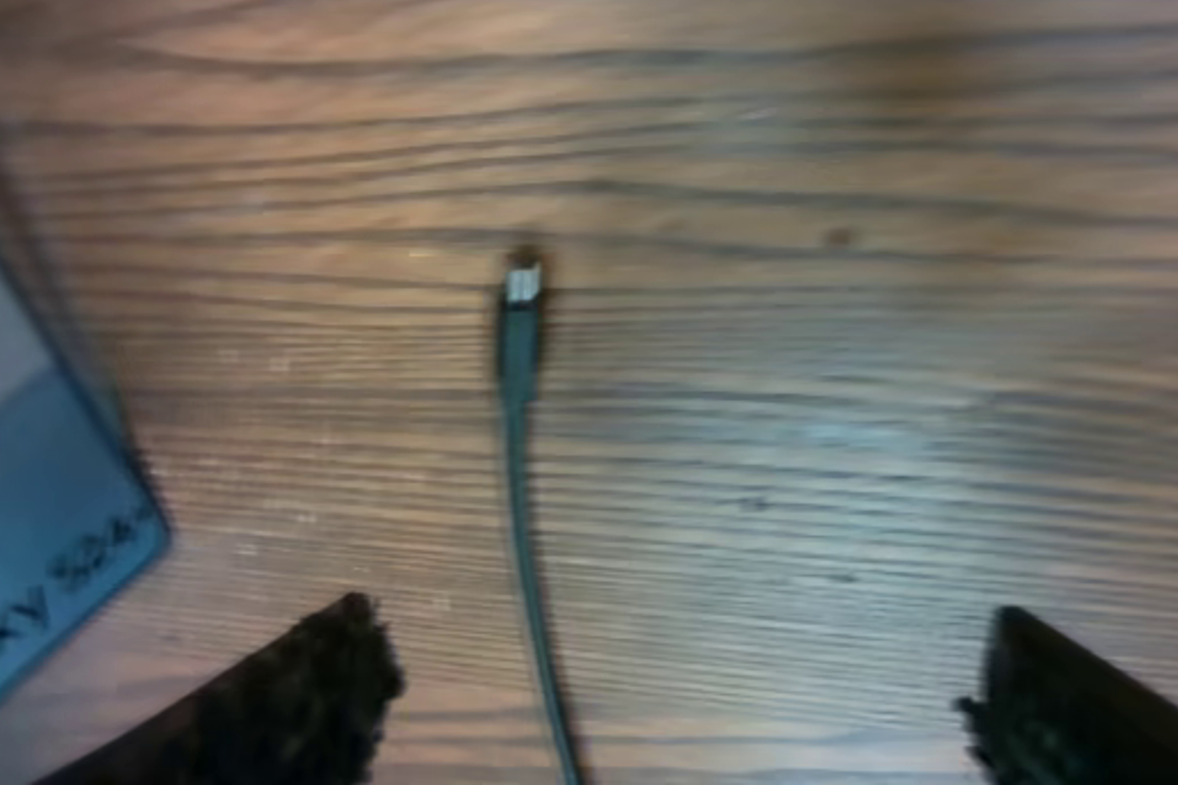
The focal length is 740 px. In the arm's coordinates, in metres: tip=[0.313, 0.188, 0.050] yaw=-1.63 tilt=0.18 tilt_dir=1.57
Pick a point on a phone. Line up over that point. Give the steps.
Phone: at (69, 525)
Spot straight below the gripper: (748, 424)
Error right in the picture ≈ -0.162 m
Error up in the picture ≈ -0.038 m
Picture right, in the arm's axes = (cos(yaw), sin(yaw)) = (cos(-1.63), sin(-1.63)) = (-0.059, -0.998)
Picture up, in the arm's axes = (-sin(yaw), cos(yaw)) = (0.998, -0.059)
Move = error right × picture right + error up × picture up = -0.162 × (-0.059, -0.998) + (-0.038) × (0.998, -0.059) = (-0.028, 0.164) m
New position = tip + move = (0.313, 0.188) + (-0.028, 0.164) = (0.285, 0.352) m
Distance to move = √((-0.028)² + 0.164²) = 0.166 m
Lined up to begin with (within 0.02 m)? 0.166 ≥ 0.02, so no
